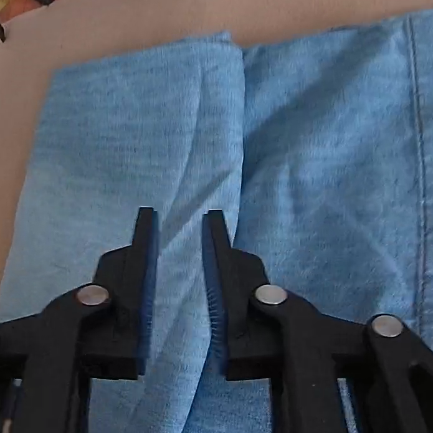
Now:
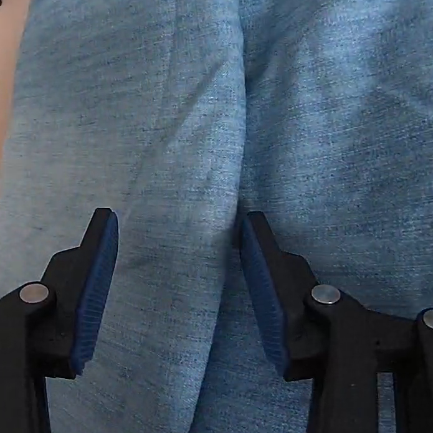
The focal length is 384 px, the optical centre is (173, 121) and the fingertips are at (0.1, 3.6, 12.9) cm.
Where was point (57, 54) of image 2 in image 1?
[85, 128]
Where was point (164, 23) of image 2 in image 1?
[186, 131]
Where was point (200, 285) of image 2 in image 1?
[202, 321]
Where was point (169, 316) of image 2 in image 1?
[179, 340]
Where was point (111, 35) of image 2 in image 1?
[139, 127]
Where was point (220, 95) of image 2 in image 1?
[224, 195]
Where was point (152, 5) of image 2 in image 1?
[178, 115]
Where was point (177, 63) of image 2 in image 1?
[194, 165]
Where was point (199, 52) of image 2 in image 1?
[212, 161]
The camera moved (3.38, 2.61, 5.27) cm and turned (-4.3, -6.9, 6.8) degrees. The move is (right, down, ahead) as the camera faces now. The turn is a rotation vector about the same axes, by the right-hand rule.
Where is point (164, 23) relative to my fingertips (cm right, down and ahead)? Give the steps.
Match in image 1: (186, 131)
Lens distortion: small
Without the rotation = (186, 131) rotated by (4.3, 6.9, -6.8) degrees = (232, 98)
Shift in y = 98 - 23 = 75 px
Pixels from centre = 98 - 121 = -23 px
Depth = (focal length · move down - pixels from centre · move ahead) / shift = (384 · 2.61 - (-23) · 5.27) / 75 = (1002.24 - (-121.21)) / 75 = 1123.45 / 75 = 15.0 cm
Right of the camera = (x - centre x) · depth / focal length = (164 - 173) · 15.0 / 384 = -0.4 cm
Down from the camera = (y - centre y) · depth / focal length = (23 - 121) · 15.0 / 384 = -3.8 cm
From the fingertips = (right, down, depth) - fingertips = (-0.4, -3.8, 15.0) - (0.1, 3.6, 12.9) = (-0.5, -7.4, 2.1) cm
Between the fingers? no
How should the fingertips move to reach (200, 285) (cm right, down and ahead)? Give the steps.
Match in image 1: (202, 321)
Lens distortion: significant, but it mostly cancels in the depth
Without the rotation = (202, 321) rotated by (4.3, 6.9, -6.8) degrees = (269, 282)
Shift in x = 269 - 200 = 69 px
Pixels from centre = 269 - 173 = 96 px
Depth = (focal length · move right - pixels from centre · move ahead) / shift = (384 · 3.38 - 96 · 5.27) / 69 = (1297.92 - 505.92) / 69 = 792 / 69 = 11.5 cm
Right of the camera ≈ 0.9 cm
Down from the camera ≈ 5.2 cm
From the fingertips = (right, down, depth) - fingertips = (0.9, 5.2, 11.5) - (0.1, 3.6, 12.9) = (0.8, 1.6, -1.4) cm
Between the fingers? maybe
